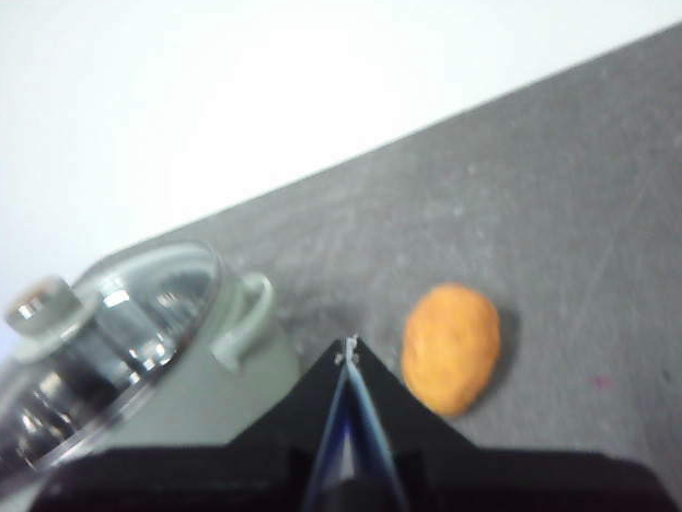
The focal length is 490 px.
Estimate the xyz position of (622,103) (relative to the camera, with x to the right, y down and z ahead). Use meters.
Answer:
(0.308, -0.167, 0.539)

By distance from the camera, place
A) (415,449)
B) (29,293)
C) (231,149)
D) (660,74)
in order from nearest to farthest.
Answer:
(415,449) → (29,293) → (660,74) → (231,149)

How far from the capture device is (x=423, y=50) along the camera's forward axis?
0.701m

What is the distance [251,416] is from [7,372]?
9.05 inches

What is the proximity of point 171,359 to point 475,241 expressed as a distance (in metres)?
0.303

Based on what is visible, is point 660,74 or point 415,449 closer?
point 415,449

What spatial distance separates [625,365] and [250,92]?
660mm

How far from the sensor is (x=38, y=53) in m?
0.790

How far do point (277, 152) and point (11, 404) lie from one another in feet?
1.808

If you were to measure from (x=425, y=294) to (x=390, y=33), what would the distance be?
42.2 centimetres

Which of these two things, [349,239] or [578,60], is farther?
[578,60]

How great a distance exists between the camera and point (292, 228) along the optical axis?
0.710 metres

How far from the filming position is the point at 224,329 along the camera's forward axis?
0.335 meters

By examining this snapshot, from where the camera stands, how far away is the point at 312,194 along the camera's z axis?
77.3cm

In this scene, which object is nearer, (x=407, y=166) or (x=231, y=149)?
(x=407, y=166)

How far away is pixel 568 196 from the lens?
46.2cm

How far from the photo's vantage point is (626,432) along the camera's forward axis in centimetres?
27.5

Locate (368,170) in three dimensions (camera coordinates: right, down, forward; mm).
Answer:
(41, -130, 742)

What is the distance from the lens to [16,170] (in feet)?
3.097

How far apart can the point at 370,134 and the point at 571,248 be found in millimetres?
453

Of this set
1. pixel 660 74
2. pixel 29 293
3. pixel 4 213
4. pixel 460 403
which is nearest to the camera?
pixel 460 403

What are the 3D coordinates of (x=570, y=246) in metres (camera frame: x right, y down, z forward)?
(0.191, -0.008, 0.409)

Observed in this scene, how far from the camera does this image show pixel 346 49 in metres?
0.717
